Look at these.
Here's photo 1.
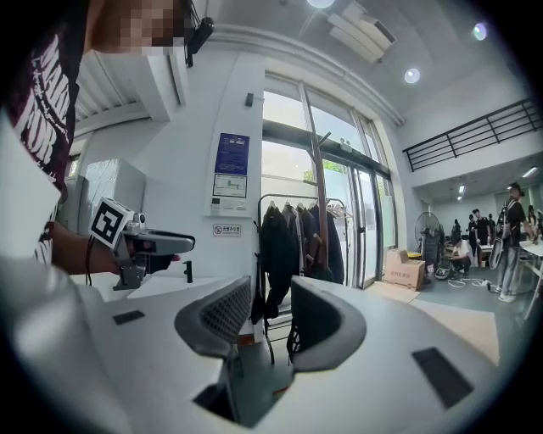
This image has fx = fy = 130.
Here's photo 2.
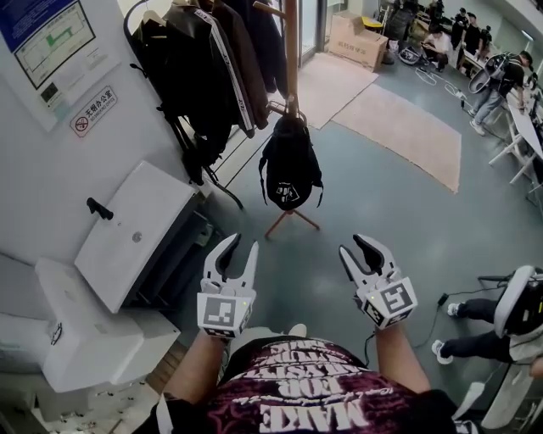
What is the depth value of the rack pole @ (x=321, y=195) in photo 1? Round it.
58 centimetres
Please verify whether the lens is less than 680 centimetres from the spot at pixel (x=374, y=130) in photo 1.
Yes
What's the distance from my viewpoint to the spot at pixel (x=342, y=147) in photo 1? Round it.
200 centimetres
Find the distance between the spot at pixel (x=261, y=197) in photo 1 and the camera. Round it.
116 centimetres
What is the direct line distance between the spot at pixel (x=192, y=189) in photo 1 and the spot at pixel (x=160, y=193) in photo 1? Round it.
31 centimetres
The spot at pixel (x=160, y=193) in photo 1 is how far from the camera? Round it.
93 centimetres
